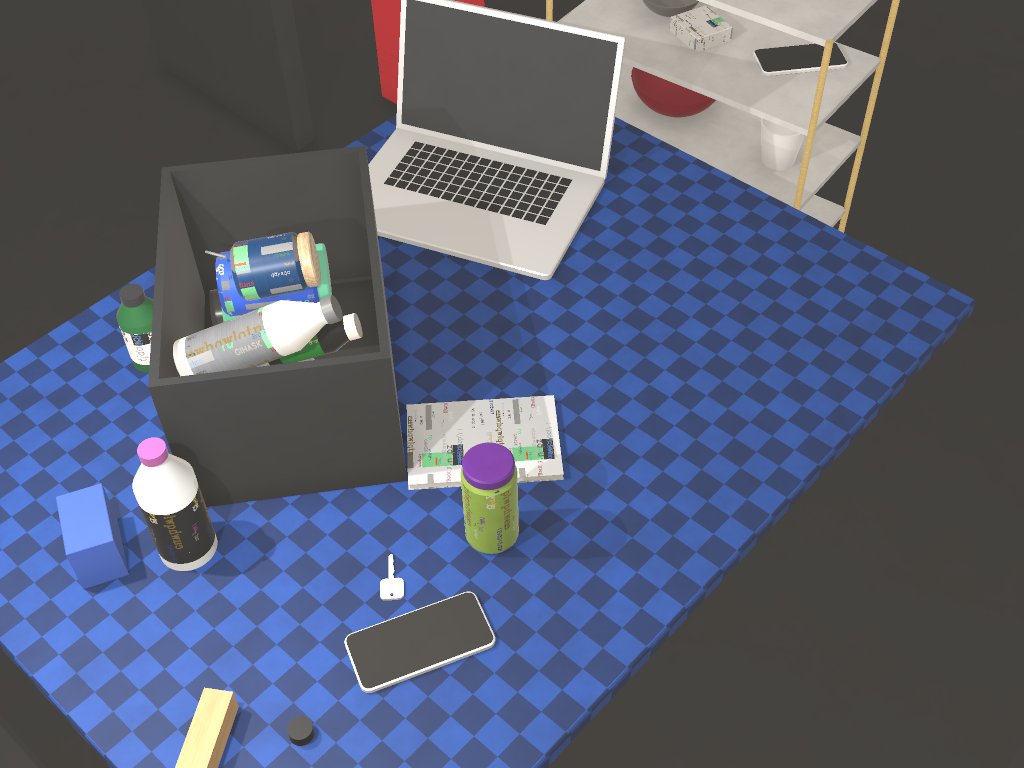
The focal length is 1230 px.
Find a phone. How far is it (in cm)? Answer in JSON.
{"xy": [419, 641], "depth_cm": 134.3}
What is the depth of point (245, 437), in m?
1.397
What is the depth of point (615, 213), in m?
1.826
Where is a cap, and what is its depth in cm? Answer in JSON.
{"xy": [300, 730], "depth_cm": 126.9}
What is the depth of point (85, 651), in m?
1.352
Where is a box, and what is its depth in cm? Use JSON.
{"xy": [91, 536], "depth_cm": 136.8}
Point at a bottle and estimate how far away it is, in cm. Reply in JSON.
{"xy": [173, 507], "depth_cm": 133.2}
